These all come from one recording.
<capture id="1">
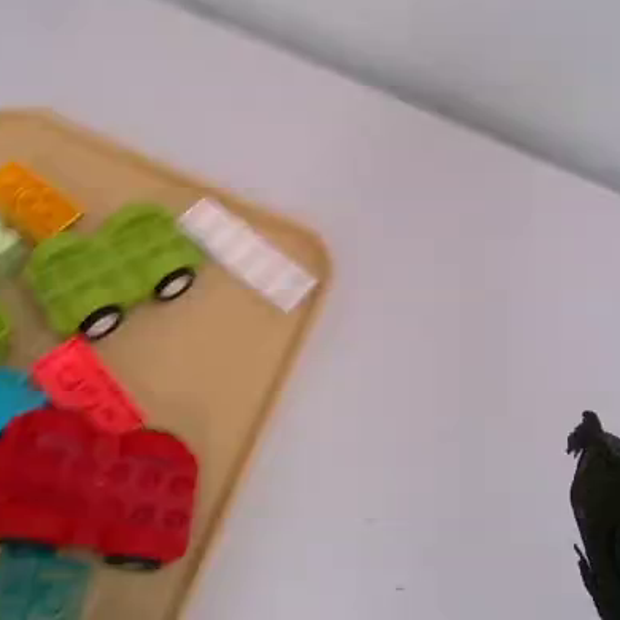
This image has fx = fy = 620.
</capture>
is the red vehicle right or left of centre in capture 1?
Left.
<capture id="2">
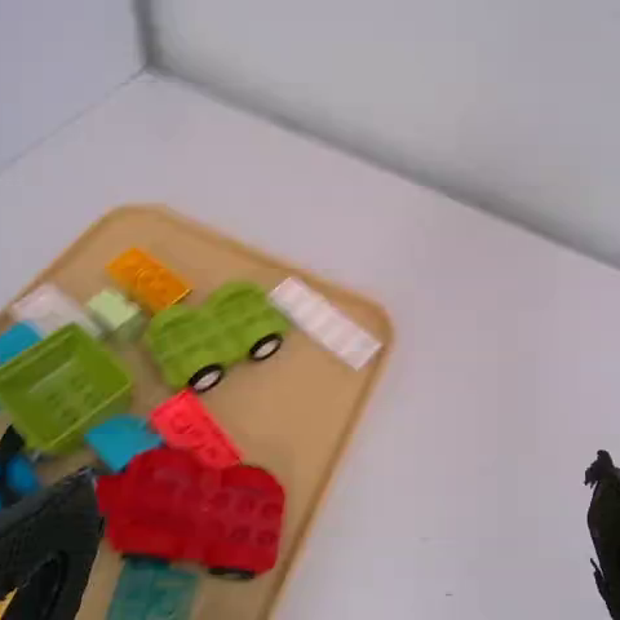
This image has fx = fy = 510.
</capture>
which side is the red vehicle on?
Left.
